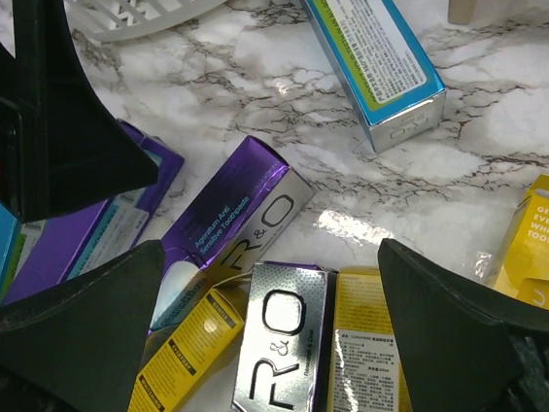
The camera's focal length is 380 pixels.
[request] how much further back is the surface at x=150, y=403 compared to the yellow carton @ x=360, y=353
I need it in m.
[reply] 0.034 metres
[request] What's the distance from my viewpoint to the silver carton @ x=280, y=357 in m?
[reply] 0.208 metres
[request] distance the silver carton @ x=280, y=357 and the yellow carton @ x=360, y=353
I need it in m.
[reply] 0.043 metres
[request] So how far away from us is the surface at x=258, y=29 in this picture in m?
[reply] 0.322 metres
